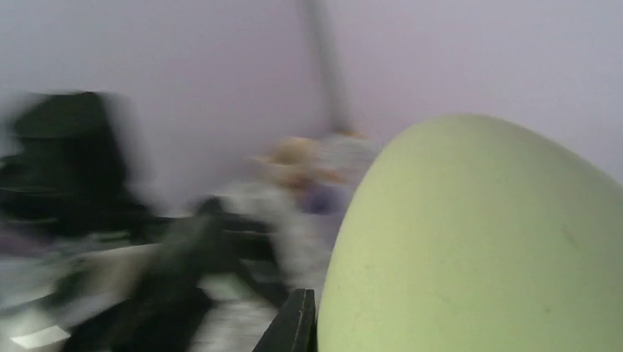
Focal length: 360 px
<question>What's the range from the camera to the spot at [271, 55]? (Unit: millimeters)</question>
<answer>Depth: 846 mm.</answer>
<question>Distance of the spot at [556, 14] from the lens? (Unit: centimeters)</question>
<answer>I'd say 34.0 cm.</answer>
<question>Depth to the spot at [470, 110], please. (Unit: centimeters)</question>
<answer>Around 50.9 cm.</answer>
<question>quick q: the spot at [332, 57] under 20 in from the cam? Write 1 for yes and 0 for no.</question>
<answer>0</answer>
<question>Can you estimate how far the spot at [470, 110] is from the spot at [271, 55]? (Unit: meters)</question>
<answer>Somewhere around 0.502 m.</answer>
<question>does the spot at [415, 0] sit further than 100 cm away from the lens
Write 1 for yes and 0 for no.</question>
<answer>0</answer>
